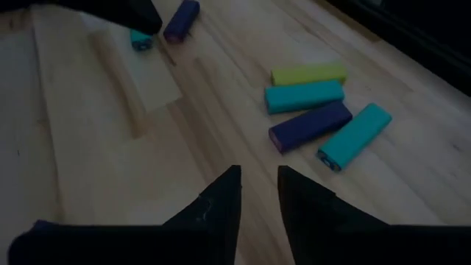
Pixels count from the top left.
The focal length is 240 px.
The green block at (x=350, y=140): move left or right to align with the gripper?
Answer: Left
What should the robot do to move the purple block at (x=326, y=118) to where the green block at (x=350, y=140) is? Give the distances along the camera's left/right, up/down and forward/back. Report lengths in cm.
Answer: 1.6 cm right, then 1.9 cm down, then 1.3 cm back
